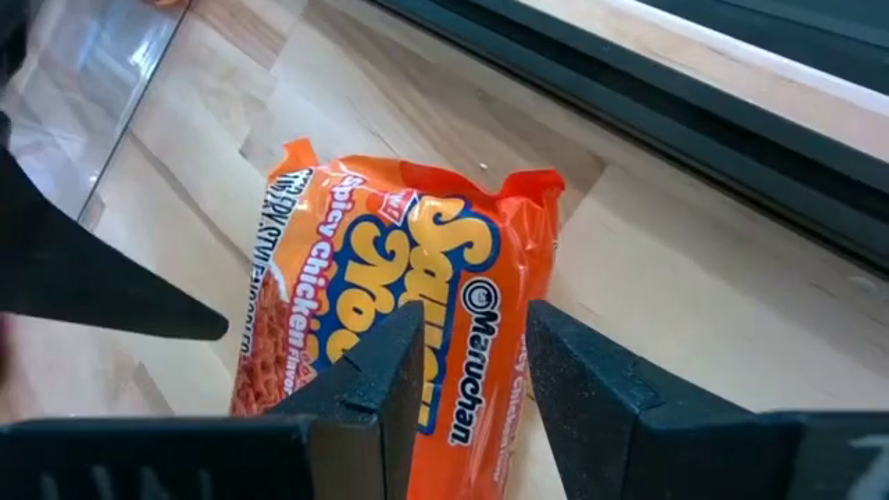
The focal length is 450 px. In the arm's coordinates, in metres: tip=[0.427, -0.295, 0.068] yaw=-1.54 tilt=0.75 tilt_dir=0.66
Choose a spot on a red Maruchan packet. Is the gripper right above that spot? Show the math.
Red Maruchan packet: pixel (386, 235)
Where the gripper would land: (520, 328)
Error right in the picture ≈ -0.040 m
Error up in the picture ≈ 0.030 m
Picture right, in the arm's axes = (cos(yaw), sin(yaw)) = (cos(-1.54), sin(-1.54)) = (0.031, -1.000)
Picture up, in the arm's axes = (-sin(yaw), cos(yaw)) = (1.000, 0.031)
Move = error right × picture right + error up × picture up = -0.040 × (0.031, -1.000) + 0.030 × (1.000, 0.031) = (0.029, 0.041) m
Goal = tip + move = (0.427, -0.295) + (0.029, 0.041) = (0.456, -0.254) m
Length of the move = √(0.029² + 0.041²) = 0.050 m
Lined up (within 0.02 m)? 0.050 ≥ 0.02, so no
